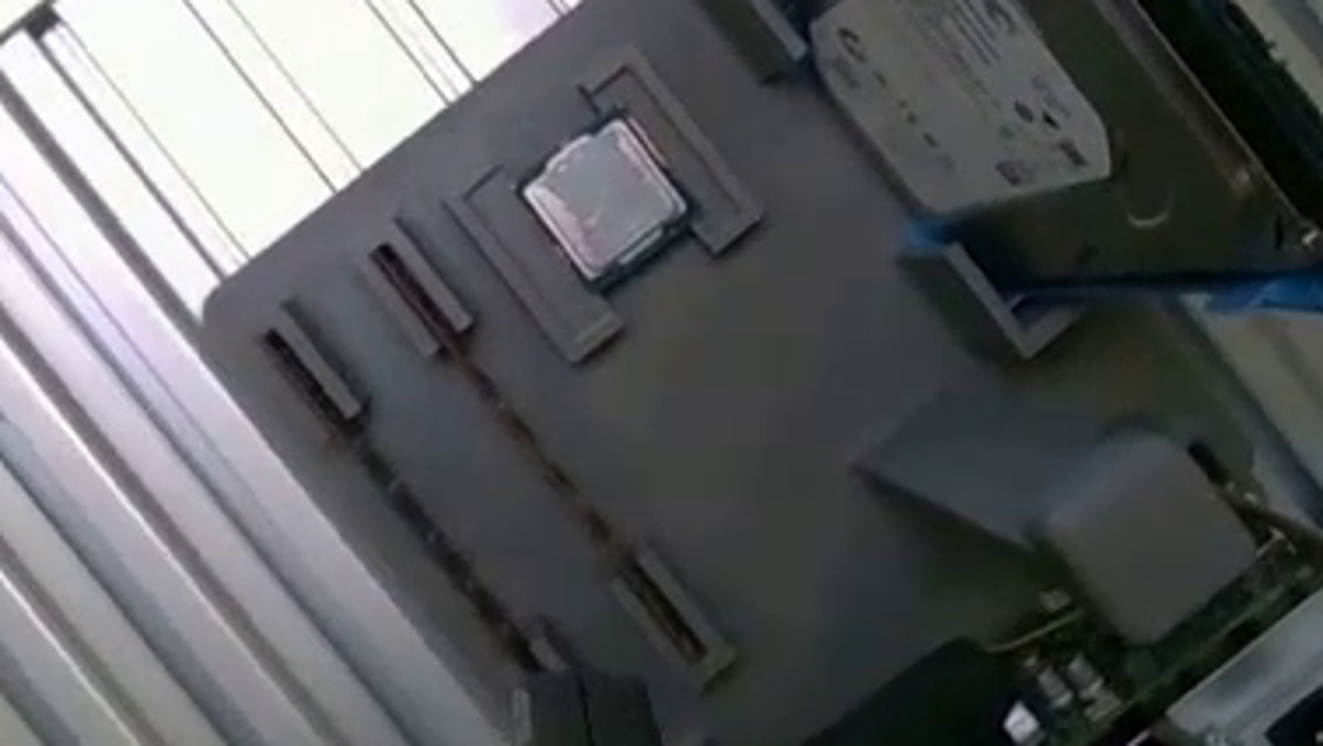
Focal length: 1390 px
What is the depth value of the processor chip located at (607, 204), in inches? 14
